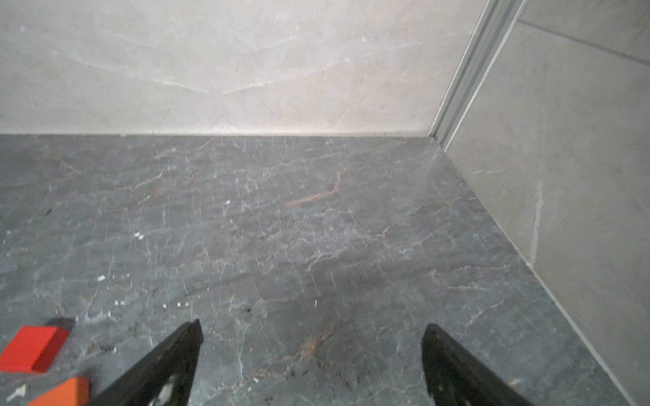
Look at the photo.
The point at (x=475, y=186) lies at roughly 41.5 centimeters from the camera.
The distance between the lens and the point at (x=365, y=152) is 40.8 centimeters.
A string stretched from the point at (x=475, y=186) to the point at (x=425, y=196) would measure 14.8 centimeters.
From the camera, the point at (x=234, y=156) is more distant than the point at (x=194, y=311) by 16.2 centimeters.
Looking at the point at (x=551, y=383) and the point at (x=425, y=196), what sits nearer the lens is the point at (x=551, y=383).
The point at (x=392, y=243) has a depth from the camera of 28.7 centimeters.
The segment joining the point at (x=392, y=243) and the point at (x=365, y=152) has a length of 18.0 centimeters.
